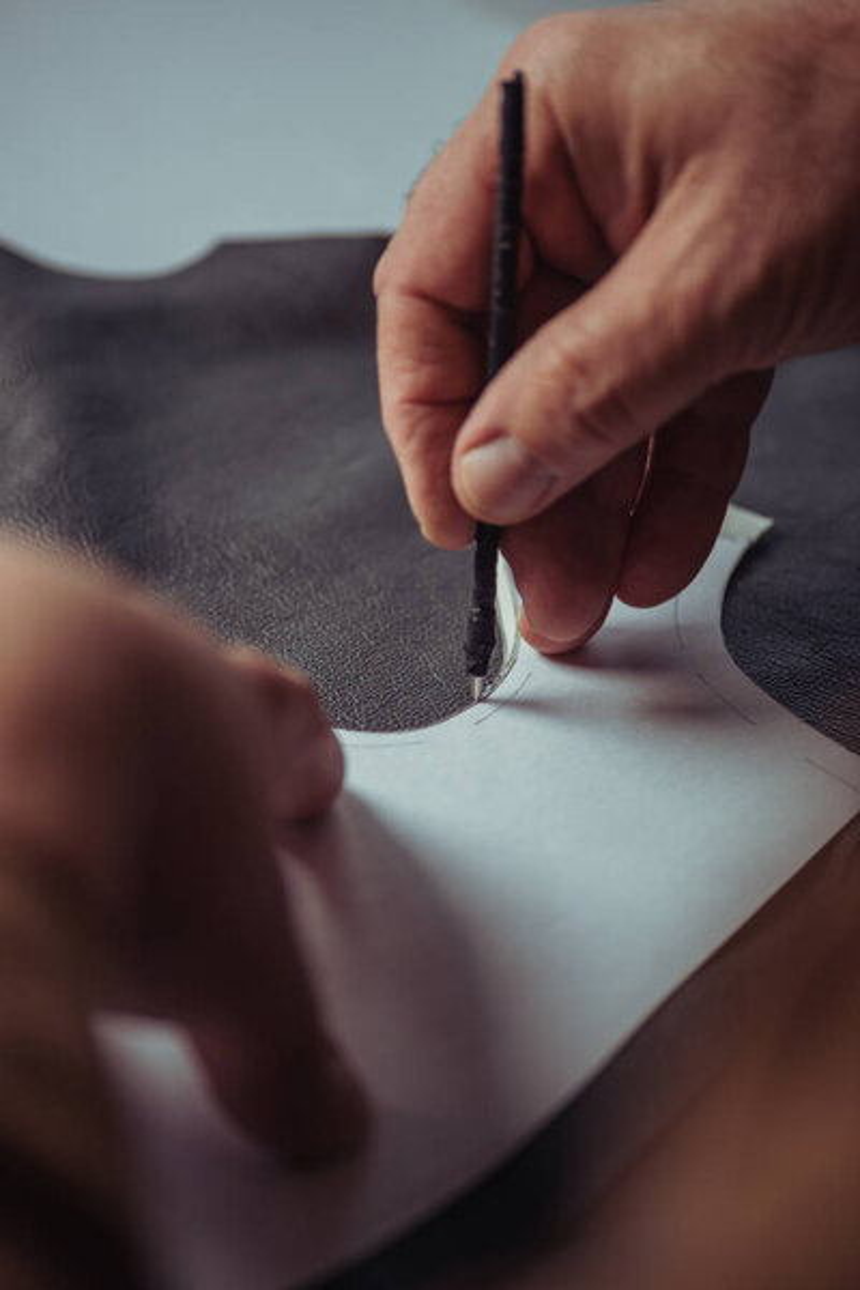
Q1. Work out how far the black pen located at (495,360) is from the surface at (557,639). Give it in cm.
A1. 6.2

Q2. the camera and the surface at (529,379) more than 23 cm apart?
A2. yes

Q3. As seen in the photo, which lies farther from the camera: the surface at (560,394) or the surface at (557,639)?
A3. surface at (557,639)

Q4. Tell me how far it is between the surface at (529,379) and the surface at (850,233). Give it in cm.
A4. 6.0

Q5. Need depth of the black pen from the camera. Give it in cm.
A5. 33.4

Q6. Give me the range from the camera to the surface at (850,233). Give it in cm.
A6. 31.6

